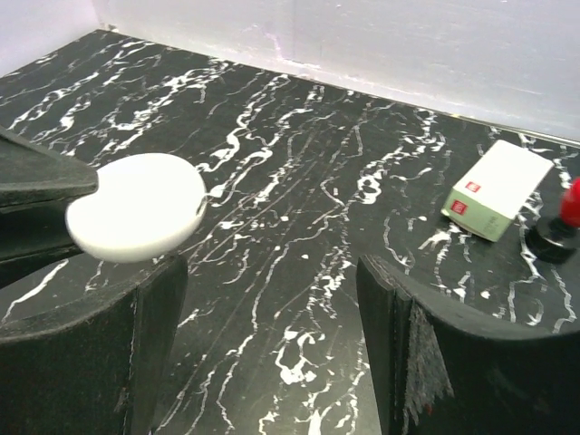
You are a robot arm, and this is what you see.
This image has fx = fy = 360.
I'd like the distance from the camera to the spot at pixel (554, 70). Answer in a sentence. Seen from the camera, the spot at pixel (554, 70) lies at a depth of 40.3 centimeters.
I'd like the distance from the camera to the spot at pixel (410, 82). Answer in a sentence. Seen from the camera, the spot at pixel (410, 82) lies at a depth of 48.6 centimeters.
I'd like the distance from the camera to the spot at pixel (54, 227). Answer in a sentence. Seen from the camera, the spot at pixel (54, 227) lies at a depth of 13.8 centimeters.
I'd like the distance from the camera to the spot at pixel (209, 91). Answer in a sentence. Seen from the camera, the spot at pixel (209, 91) lies at a depth of 50.4 centimeters.
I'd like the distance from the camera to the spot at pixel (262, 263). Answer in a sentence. Seen from the camera, the spot at pixel (262, 263) lies at a depth of 31.7 centimeters.
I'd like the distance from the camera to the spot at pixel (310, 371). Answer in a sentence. Seen from the camera, the spot at pixel (310, 371) lies at a depth of 25.8 centimeters.
